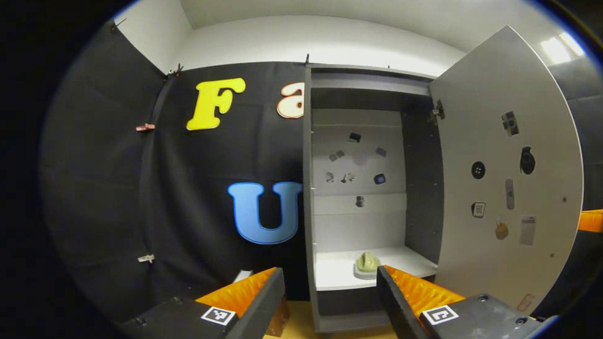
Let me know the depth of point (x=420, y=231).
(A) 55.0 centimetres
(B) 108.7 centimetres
A
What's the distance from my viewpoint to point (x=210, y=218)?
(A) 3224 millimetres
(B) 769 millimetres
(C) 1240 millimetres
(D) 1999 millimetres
B
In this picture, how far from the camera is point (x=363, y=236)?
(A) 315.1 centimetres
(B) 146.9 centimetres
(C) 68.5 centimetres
C
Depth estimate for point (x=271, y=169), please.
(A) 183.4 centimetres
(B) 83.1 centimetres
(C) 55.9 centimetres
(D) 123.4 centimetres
B
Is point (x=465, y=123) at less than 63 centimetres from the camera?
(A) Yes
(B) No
A
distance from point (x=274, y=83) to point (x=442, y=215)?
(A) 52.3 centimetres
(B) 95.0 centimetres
B
